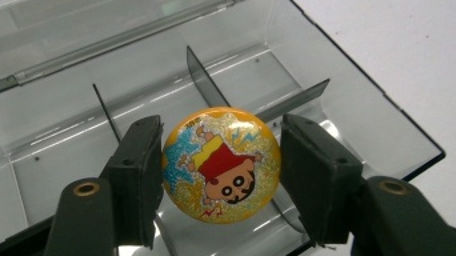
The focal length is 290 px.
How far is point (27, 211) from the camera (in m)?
0.151
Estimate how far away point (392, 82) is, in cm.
19.4
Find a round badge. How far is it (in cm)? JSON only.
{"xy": [222, 151], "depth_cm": 9.1}
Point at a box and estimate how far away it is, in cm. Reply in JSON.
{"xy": [96, 47], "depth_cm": 14.9}
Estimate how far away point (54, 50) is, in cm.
19.9
